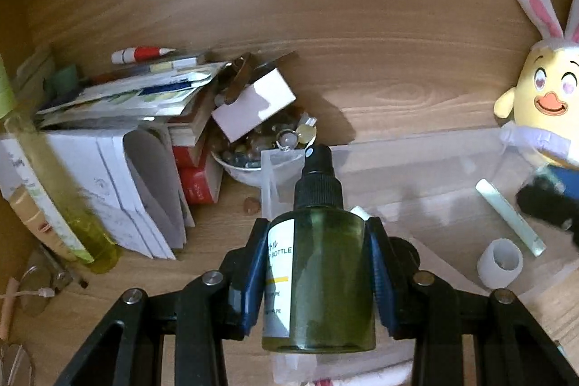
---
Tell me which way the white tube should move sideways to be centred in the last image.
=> left
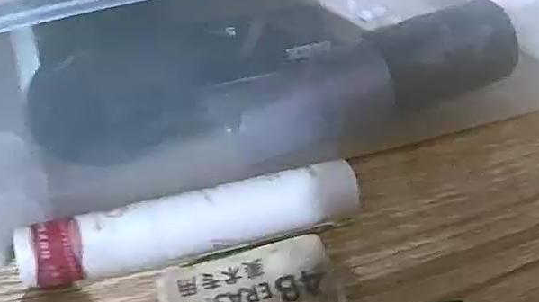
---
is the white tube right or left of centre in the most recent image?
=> left
